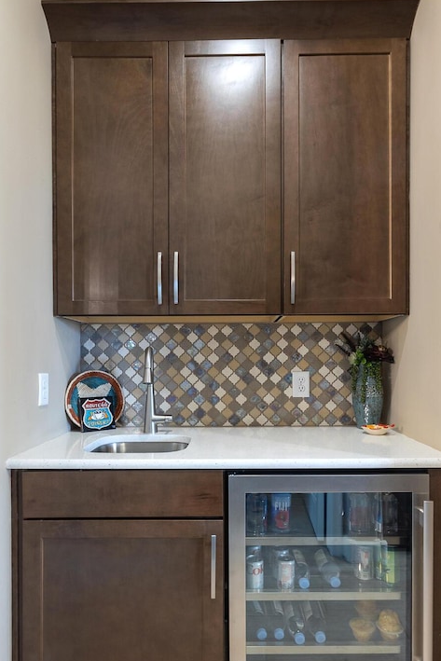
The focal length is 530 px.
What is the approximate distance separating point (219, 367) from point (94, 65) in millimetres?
1304

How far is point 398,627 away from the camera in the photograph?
1.63 meters

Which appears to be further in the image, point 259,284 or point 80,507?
point 259,284

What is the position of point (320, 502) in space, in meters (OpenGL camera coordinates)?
(0.32, -0.56, -1.65)

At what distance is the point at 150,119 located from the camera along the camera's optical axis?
6.91ft

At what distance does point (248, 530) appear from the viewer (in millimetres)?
1665

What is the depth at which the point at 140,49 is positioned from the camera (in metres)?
2.11

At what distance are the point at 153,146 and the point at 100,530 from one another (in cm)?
142

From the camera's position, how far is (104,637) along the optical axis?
162 cm

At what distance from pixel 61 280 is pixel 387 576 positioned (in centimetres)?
160

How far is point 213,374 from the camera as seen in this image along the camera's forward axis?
2.38 meters

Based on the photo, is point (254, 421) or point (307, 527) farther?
point (254, 421)

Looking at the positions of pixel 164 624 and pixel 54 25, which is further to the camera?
pixel 54 25

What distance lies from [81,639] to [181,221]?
150 centimetres

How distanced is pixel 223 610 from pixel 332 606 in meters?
0.36

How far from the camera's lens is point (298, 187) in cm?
206

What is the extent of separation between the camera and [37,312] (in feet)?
6.33

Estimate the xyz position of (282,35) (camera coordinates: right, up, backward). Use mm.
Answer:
(241, 1119, -2090)

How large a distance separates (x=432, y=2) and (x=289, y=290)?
3.55 feet

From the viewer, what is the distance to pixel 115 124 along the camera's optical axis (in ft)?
6.94

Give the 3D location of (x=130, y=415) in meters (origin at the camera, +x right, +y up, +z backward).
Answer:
(-0.41, -0.39, -2.39)
